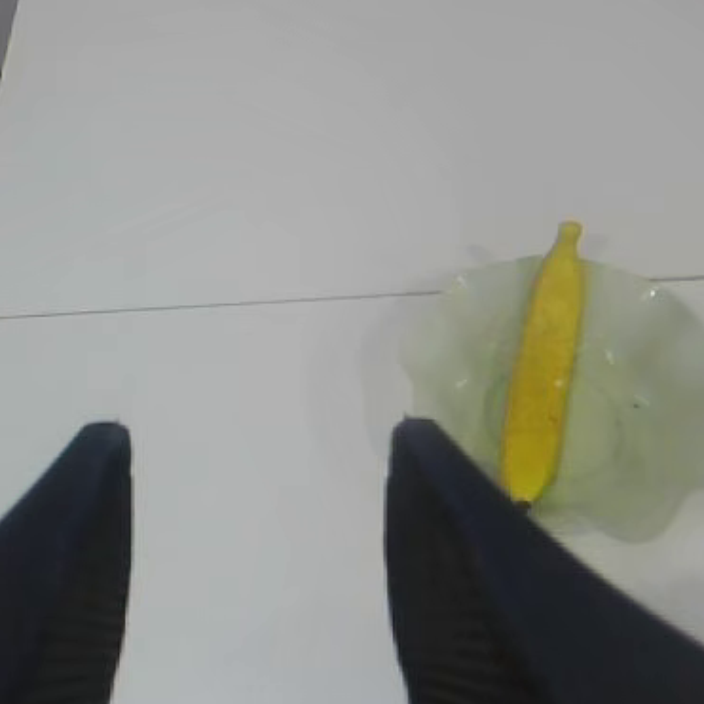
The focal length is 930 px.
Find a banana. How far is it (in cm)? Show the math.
Position in the image: (541, 369)
Edges: (517, 358), (571, 367)
Apparent size = √((571 - 517)² + (367 - 358)²) = 55 px
Real size ≈ 3.7 cm
Distance = focal length × real size / apparent size = 930 × 3.7 / 55 = 62.6 cm
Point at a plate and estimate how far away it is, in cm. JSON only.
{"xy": [674, 389], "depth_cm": 64.8}
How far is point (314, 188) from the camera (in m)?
0.826
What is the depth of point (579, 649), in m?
0.070
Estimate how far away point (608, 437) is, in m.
0.653
